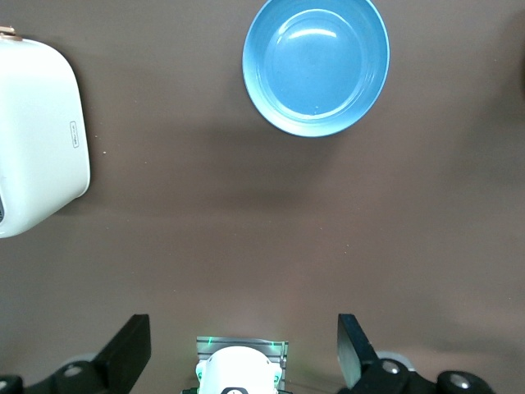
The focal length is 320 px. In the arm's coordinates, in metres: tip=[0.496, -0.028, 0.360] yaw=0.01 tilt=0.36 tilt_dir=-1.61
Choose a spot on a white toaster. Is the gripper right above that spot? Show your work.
White toaster: at (44, 159)
Going straight down, the gripper lands at: (262, 137)
Gap right in the picture ≈ -0.270 m
Gap up in the picture ≈ 0.006 m, after correcting for the viewing angle (in raw pixels, the point is below the landing spot)
Picture right, in the arm's axes = (cos(yaw), sin(yaw)) = (cos(0.01), sin(0.01)) = (1.000, 0.010)
Picture up, in the arm's axes = (-sin(yaw), cos(yaw)) = (-0.010, 1.000)
Move = gap right × picture right + gap up × picture up = -0.270 × (1.000, 0.010) + 0.006 × (-0.010, 1.000) = (-0.270, 0.003) m
Target = tip + move = (0.496, -0.028) + (-0.270, 0.003) = (0.226, -0.025) m
Length of the move = √((-0.270)² + 0.003²) = 0.270 m
Lined up (within 0.02 m)? 0.270 ≥ 0.02, so no
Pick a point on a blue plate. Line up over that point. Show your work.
Blue plate: at (316, 57)
Going straight down, the gripper lands at: (262, 137)
Gap right in the picture ≈ 0.078 m
Gap up in the picture ≈ 0.114 m
Picture right, in the arm's axes = (cos(yaw), sin(yaw)) = (cos(0.01), sin(0.01)) = (1.000, 0.010)
Picture up, in the arm's axes = (-sin(yaw), cos(yaw)) = (-0.010, 1.000)
Move = gap right × picture right + gap up × picture up = 0.078 × (1.000, 0.010) + 0.114 × (-0.010, 1.000) = (0.077, 0.115) m
Target = tip + move = (0.496, -0.028) + (0.077, 0.115) = (0.573, 0.087) m
Length of the move = √(0.077² + 0.115²) = 0.138 m
Lined up already (within 0.02 m)? 0.138 ≥ 0.02, so no
